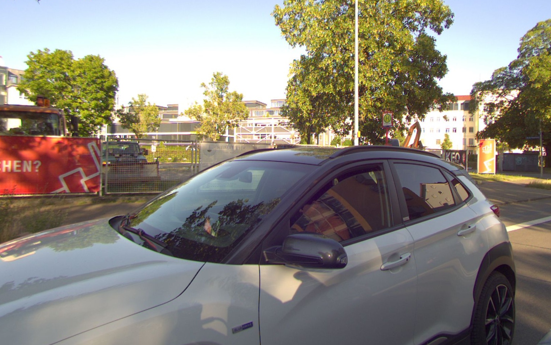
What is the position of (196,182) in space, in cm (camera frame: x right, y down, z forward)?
(-57, 7, 256)

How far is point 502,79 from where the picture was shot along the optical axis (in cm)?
3836

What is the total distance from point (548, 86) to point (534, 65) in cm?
197

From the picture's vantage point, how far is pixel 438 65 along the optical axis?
15.1m

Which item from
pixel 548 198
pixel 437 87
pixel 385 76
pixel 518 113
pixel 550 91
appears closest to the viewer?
pixel 548 198

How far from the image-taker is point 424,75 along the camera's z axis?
1604 centimetres

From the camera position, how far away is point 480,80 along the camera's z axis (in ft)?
128

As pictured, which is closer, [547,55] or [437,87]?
[437,87]

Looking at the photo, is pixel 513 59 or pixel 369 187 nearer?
pixel 369 187

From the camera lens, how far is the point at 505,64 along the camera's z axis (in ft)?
126

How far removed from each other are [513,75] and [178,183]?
4301 centimetres

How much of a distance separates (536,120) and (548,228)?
31.5 m

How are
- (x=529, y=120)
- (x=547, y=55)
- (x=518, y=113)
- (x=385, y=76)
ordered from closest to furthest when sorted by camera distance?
(x=385, y=76) → (x=547, y=55) → (x=529, y=120) → (x=518, y=113)

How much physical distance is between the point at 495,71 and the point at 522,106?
4506 mm

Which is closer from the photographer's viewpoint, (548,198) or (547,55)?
(548,198)

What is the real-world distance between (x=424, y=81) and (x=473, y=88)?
92.5 ft

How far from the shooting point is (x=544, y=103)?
22.0 metres

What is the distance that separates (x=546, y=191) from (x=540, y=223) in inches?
366

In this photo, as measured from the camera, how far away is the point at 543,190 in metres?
16.6

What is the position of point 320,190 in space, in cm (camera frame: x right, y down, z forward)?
(47, 17, 373)

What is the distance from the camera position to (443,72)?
1499 centimetres

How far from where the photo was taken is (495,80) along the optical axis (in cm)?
4107

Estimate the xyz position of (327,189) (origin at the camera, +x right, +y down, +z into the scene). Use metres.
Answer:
(0.55, 0.17, 3.77)
